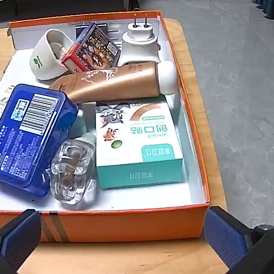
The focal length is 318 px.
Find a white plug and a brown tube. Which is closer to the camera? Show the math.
White plug: at (142, 41), depth ≈ 36.0 cm
Brown tube: at (116, 85), depth ≈ 30.6 cm
Compare the depths: 30.6 < 36.0
Answer: brown tube
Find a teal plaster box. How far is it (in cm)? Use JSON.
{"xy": [142, 143], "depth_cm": 27.9}
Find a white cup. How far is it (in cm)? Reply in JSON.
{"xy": [48, 55], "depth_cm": 36.7}
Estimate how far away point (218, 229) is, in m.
0.11
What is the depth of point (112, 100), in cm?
32.2
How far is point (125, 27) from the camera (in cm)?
45.4
